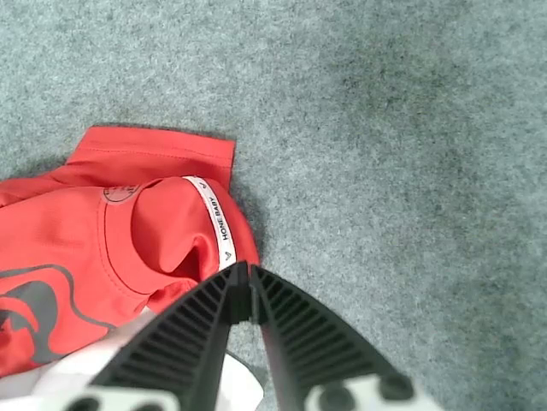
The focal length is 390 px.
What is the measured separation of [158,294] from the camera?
23.6cm

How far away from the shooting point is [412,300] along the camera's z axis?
249 millimetres

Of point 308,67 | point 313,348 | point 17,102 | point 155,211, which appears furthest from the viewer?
point 17,102

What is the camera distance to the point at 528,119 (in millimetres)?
232

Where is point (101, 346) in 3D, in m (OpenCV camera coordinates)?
(-0.103, 0.084, 0.234)

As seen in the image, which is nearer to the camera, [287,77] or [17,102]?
[287,77]

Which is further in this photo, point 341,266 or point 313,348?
point 341,266

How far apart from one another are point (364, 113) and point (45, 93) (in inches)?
8.66

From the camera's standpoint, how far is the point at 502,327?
242 mm

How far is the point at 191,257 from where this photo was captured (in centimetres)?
22.3

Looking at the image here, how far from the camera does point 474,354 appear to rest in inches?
9.67

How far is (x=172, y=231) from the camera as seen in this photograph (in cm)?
21.6

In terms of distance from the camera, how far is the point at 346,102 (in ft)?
0.80

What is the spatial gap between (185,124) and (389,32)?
142 millimetres

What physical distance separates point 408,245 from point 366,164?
5.8cm

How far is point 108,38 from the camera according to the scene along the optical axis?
263mm

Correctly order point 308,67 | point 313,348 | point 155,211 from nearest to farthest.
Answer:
point 313,348, point 155,211, point 308,67

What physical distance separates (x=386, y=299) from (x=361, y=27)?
17.2 cm

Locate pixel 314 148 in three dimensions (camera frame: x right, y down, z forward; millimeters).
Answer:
(28, -38, 250)

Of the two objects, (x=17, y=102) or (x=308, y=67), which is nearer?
(x=308, y=67)

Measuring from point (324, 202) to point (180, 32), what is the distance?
0.15 m

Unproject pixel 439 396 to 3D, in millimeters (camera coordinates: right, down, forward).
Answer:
(108, 122, 250)

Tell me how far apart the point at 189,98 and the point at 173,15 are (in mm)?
54
